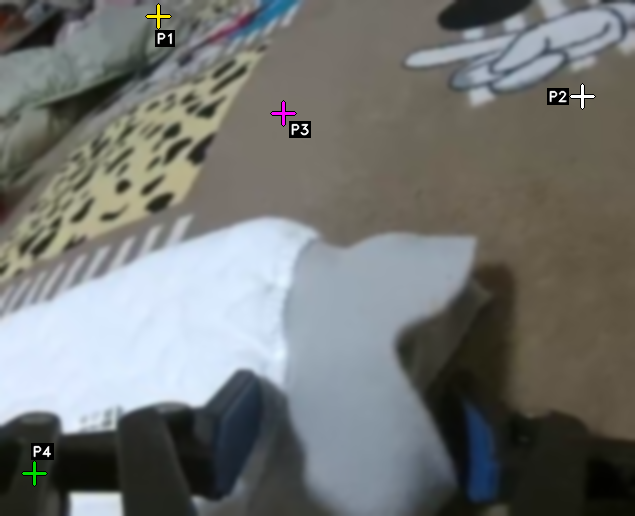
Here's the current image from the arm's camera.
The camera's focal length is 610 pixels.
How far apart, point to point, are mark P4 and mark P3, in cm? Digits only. 32
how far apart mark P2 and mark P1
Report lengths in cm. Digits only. 82
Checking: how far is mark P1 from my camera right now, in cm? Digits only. 88
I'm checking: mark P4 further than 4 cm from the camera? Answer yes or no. Yes
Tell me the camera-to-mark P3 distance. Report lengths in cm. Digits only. 37
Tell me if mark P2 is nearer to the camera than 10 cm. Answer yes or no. No
